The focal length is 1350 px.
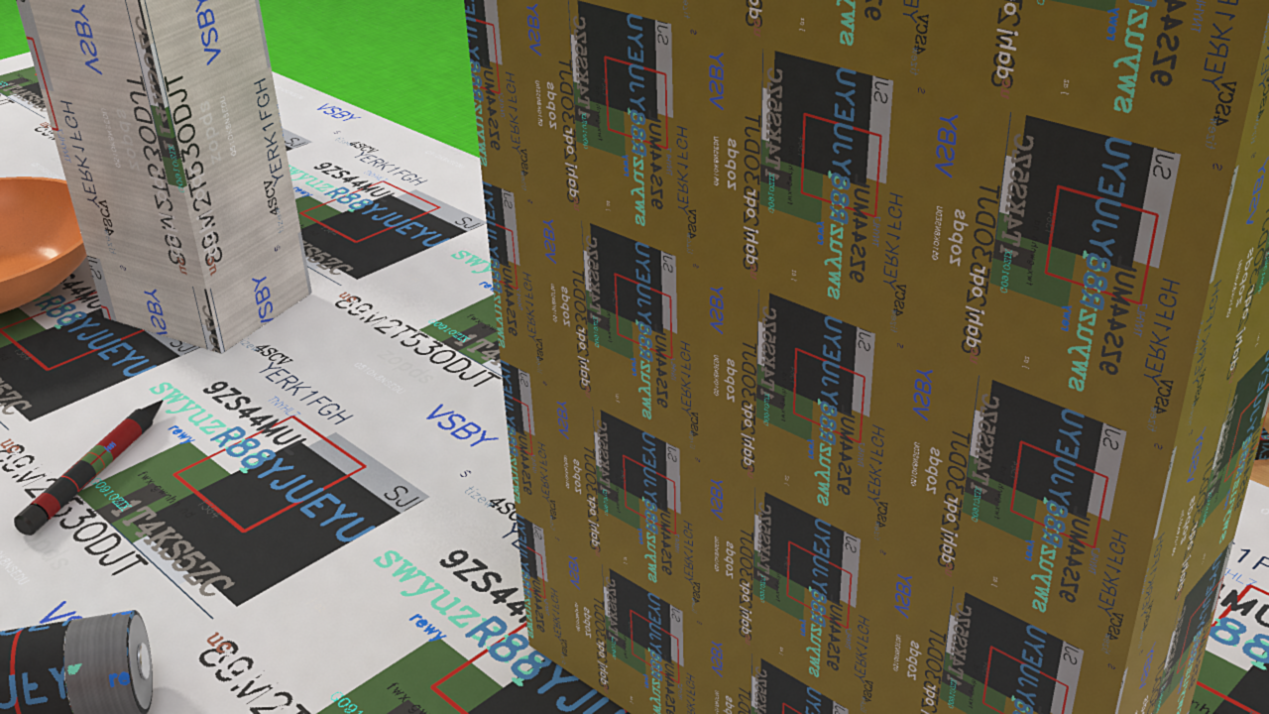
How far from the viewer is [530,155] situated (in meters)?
0.343

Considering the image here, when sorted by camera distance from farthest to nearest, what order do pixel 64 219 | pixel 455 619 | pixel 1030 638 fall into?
pixel 64 219, pixel 455 619, pixel 1030 638

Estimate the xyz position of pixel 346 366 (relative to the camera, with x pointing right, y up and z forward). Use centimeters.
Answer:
(-13.0, -0.4, 60.7)

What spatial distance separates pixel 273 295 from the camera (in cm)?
64.0

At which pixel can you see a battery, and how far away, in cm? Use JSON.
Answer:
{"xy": [77, 666], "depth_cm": 41.1}

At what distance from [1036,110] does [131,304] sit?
50.1 cm

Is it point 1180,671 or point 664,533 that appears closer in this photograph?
point 1180,671

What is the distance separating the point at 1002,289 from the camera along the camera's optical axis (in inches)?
10.28

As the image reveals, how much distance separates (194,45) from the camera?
22.11 inches

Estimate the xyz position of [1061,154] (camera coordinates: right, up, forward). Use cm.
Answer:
(7.6, 3.6, 24.0)

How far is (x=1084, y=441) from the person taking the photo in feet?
0.862

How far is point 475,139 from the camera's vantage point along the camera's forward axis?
245.9 cm

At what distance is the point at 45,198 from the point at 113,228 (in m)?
0.130

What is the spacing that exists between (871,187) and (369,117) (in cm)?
63.9

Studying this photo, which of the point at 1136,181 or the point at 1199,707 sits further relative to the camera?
the point at 1199,707

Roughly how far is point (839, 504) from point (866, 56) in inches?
4.31

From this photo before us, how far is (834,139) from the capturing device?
0.274 metres

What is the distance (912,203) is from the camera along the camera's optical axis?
0.877 feet
